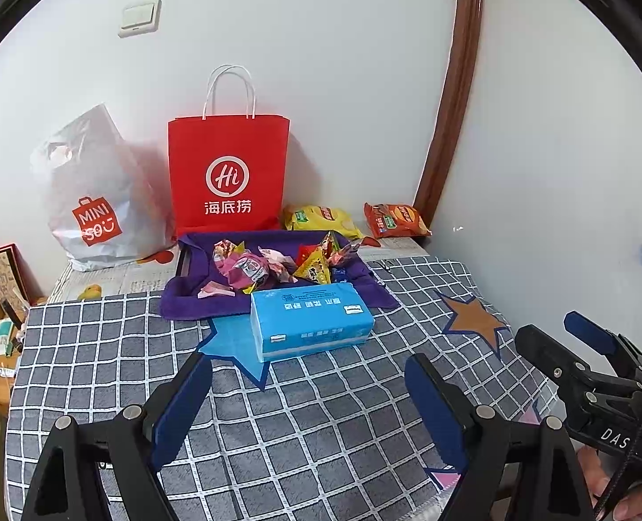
est. distance the tray at pixel <190, 303> to the spot at <509, 167> = 74 centimeters
est. distance the blue tissue pack at pixel <312, 321> to the spot at <156, 154> = 49 centimeters
est. distance the orange chip bag at pixel <396, 219> to the yellow chip bag at pixel <321, 219> = 23 centimeters
est. distance the spot at <195, 390> to the red paper bag at pixel <230, 175> = 47 centimeters
est. distance the white plastic bag at pixel <93, 197> to the spot at <318, 68> = 53 centimeters
